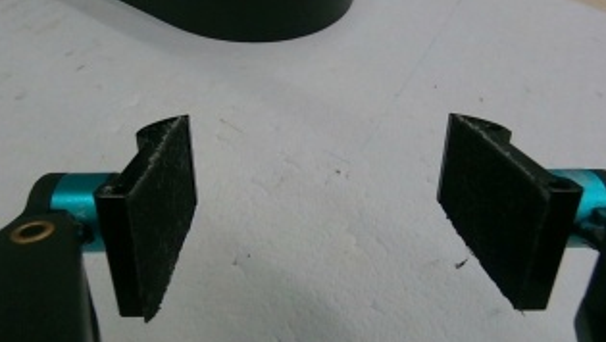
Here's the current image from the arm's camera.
From the camera, the surface at x=564, y=39 is more distant than the surface at x=22, y=48 by 69 mm.
From the viewpoint of this photo, the surface at x=318, y=206 is 177 mm away.
The camera sees the surface at x=247, y=112 at a depth of 206 mm.
